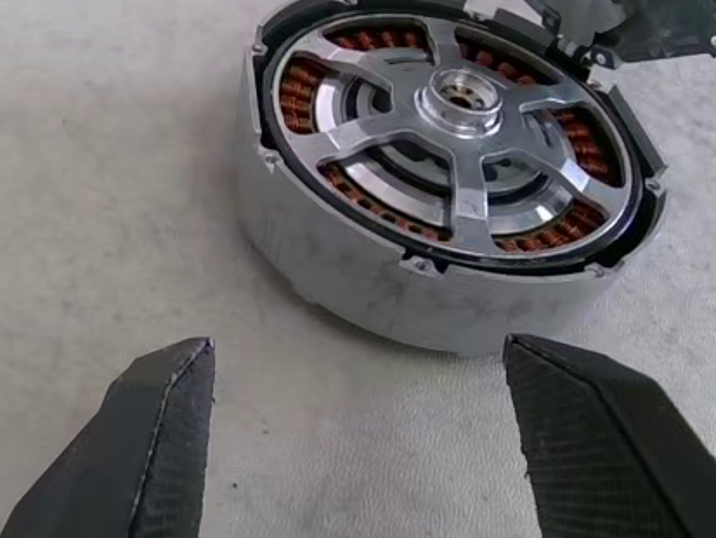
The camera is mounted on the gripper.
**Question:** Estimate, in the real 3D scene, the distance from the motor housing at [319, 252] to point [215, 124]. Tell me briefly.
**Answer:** Around 60 millimeters.

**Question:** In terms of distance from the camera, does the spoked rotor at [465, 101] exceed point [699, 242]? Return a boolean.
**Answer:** false

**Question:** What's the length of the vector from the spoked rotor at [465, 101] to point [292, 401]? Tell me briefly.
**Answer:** Around 71 millimeters.

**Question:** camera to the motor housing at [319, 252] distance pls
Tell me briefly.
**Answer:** 117 millimeters.

